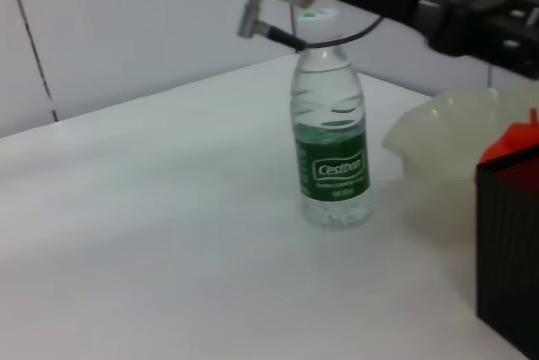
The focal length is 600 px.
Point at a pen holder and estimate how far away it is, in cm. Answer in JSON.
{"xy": [514, 243], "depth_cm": 34.0}
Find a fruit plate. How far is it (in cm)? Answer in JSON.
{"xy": [434, 140], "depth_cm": 56.5}
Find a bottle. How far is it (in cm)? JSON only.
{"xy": [331, 145], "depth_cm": 47.4}
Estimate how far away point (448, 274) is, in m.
0.439
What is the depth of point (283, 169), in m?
0.633
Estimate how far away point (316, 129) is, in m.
0.473
